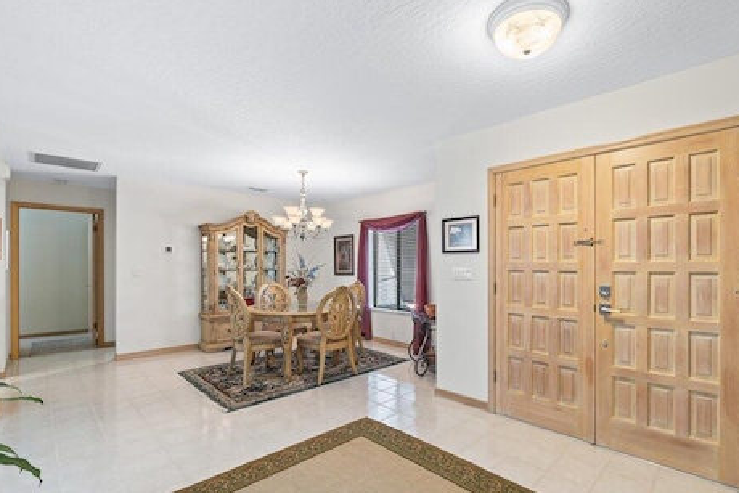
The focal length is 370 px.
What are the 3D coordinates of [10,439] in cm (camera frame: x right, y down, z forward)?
(-247, 137, 287)

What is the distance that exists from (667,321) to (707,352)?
250 millimetres

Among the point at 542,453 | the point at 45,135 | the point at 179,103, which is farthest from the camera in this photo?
the point at 45,135

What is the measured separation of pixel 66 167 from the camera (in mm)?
4828

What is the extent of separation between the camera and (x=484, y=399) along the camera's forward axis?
2936 millimetres

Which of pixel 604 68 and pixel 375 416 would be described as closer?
pixel 604 68

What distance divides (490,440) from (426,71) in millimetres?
2452

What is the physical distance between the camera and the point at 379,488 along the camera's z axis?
1937mm

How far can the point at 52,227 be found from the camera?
7.43m

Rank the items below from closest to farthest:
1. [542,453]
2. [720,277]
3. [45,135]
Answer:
[720,277] → [542,453] → [45,135]

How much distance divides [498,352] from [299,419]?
1.68 meters

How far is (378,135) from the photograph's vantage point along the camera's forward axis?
3.39 meters

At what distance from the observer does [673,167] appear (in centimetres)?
202

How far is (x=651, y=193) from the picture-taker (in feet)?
6.90

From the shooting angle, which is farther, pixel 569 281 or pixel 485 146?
pixel 485 146

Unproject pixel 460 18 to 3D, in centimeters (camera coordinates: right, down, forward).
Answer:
(45, -106, 176)

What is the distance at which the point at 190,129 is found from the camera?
11.2 feet

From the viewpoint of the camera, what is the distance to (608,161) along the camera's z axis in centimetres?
229

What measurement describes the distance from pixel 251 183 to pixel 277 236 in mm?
1097

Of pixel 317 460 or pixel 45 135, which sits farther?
pixel 45 135

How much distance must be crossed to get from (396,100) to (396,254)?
3482 mm

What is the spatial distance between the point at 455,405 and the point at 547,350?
99 centimetres

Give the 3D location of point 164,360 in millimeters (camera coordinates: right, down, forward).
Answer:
(-2578, 1506, 5100)
